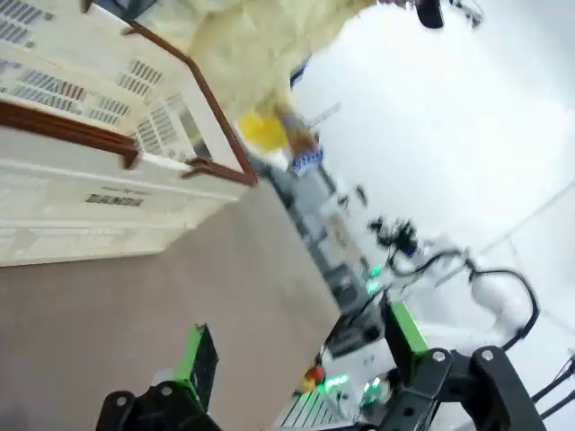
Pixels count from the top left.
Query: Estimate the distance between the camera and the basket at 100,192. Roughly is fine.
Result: About 25 cm.
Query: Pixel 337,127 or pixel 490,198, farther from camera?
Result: Pixel 337,127.
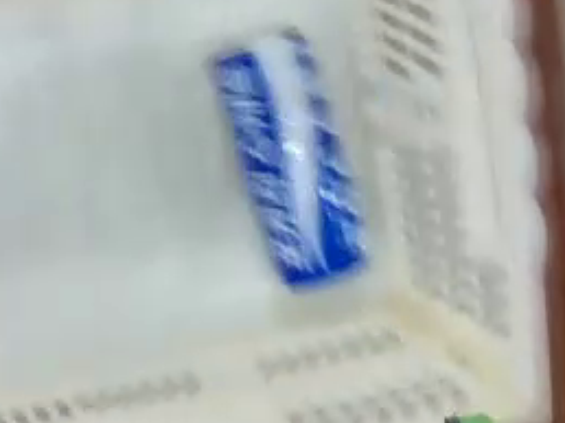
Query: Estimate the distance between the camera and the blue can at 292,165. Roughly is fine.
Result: About 43 cm.
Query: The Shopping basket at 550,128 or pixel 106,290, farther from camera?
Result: Pixel 106,290.
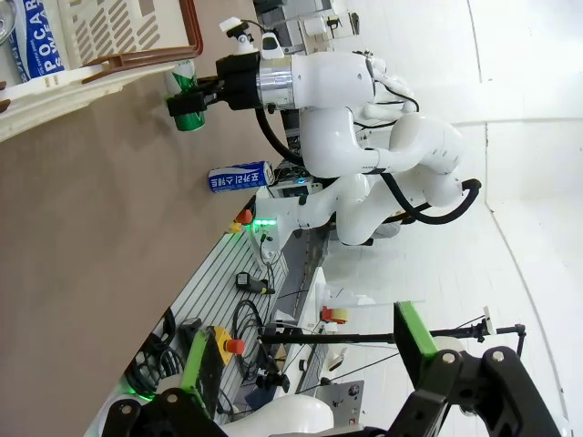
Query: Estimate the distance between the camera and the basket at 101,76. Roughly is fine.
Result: About 18 cm.
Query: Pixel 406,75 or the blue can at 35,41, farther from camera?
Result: Pixel 406,75.
